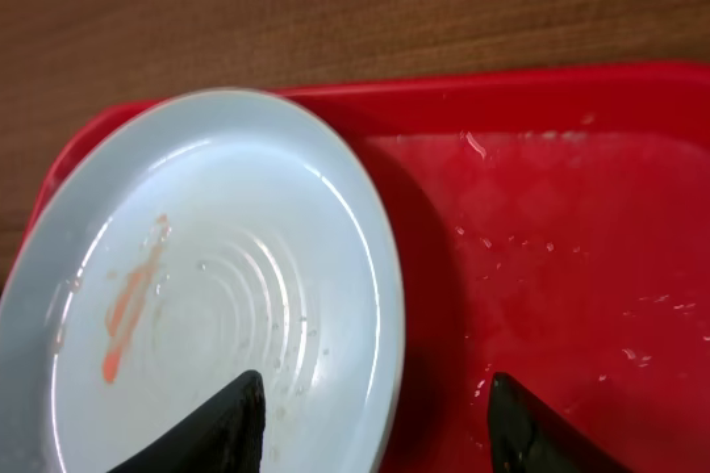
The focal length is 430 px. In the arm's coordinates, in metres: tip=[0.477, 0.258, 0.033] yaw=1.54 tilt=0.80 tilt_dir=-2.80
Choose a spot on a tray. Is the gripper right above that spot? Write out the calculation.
Tray: pixel (591, 237)
Going straight down, the gripper lands at: (404, 387)
Offset right in the image ≈ 0.052 m
Offset up in the image ≈ 0.042 m
Image right, in the arm's axes = (cos(yaw), sin(yaw)) = (cos(1.54), sin(1.54)) = (0.031, 1.000)
Image up, in the arm's axes = (-sin(yaw), cos(yaw)) = (-1.000, 0.031)
Move = offset right × image right + offset up × image up = 0.052 × (0.031, 1.000) + 0.042 × (-1.000, 0.031) = (-0.040, 0.053) m
Goal = tip + move = (0.477, 0.258) + (-0.040, 0.053) = (0.437, 0.311) m
Distance to move = √((-0.040)² + 0.053²) = 0.066 m
Lined up (within 0.02 m)? 0.066 ≥ 0.02, so no
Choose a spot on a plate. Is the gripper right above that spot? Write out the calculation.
Plate: pixel (209, 289)
Going straight down, the gripper lands at: (404, 387)
Offset right in the image ≈ -0.084 m
Offset up in the image ≈ 0.033 m
Image right, in the arm's axes = (cos(yaw), sin(yaw)) = (cos(1.54), sin(1.54)) = (0.031, 1.000)
Image up, in the arm's axes = (-sin(yaw), cos(yaw)) = (-1.000, 0.031)
Move = offset right × image right + offset up × image up = -0.084 × (0.031, 1.000) + 0.033 × (-1.000, 0.031) = (-0.036, -0.083) m
Goal = tip + move = (0.477, 0.258) + (-0.036, -0.083) = (0.441, 0.175) m
Distance to move = √((-0.036)² + (-0.083)²) = 0.090 m
Lined up (within 0.02 m)? 0.090 ≥ 0.02, so no
